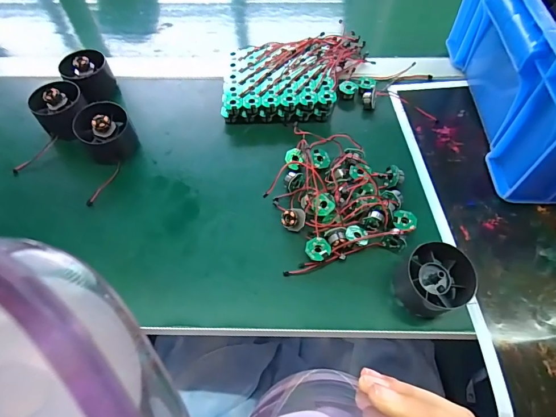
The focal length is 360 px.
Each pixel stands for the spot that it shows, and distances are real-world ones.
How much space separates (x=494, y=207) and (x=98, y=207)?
1.232 feet

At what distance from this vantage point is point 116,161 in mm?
378

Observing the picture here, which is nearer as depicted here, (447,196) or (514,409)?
(514,409)

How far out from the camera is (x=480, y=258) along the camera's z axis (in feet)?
1.03

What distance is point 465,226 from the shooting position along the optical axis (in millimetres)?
330

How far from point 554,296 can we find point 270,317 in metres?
0.23

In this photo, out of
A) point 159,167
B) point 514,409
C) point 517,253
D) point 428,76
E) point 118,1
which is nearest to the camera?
point 514,409

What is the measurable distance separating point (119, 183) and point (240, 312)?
0.18 m

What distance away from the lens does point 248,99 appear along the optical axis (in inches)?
15.25

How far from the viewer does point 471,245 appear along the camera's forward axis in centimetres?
32.1

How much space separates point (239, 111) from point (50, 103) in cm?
19.3

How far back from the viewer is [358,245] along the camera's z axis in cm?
31.3

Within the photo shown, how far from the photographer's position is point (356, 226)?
32.1 centimetres

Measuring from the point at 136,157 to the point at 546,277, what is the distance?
1.299ft

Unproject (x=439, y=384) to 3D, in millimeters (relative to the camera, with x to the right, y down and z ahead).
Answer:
(229, 250, 515)

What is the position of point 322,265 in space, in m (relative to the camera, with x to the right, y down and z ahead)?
(0.039, 0.049, 0.314)

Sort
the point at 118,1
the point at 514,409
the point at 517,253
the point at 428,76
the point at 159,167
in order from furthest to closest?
the point at 118,1 > the point at 428,76 > the point at 159,167 > the point at 517,253 > the point at 514,409

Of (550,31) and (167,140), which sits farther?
(167,140)

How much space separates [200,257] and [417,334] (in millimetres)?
189

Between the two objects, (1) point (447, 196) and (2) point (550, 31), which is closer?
(2) point (550, 31)

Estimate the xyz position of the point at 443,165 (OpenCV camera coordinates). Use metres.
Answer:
(0.168, -0.044, 0.367)

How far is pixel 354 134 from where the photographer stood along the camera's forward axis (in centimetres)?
41.0

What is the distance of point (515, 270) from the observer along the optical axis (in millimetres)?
308
